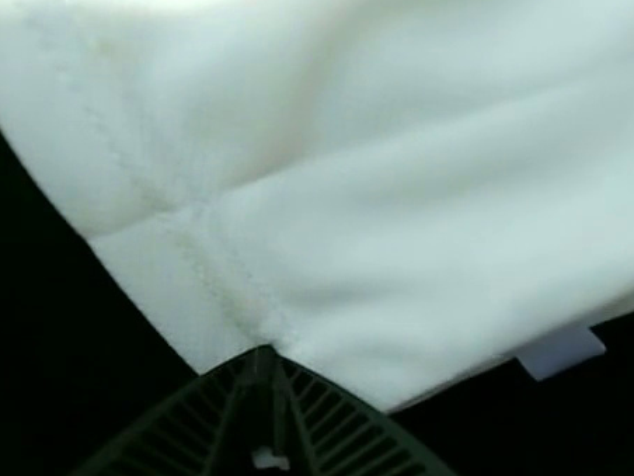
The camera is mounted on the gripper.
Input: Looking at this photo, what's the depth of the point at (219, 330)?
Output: About 14 centimetres
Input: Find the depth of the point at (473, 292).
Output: About 14 centimetres
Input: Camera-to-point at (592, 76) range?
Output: About 14 centimetres
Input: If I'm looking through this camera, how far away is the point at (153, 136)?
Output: About 13 centimetres
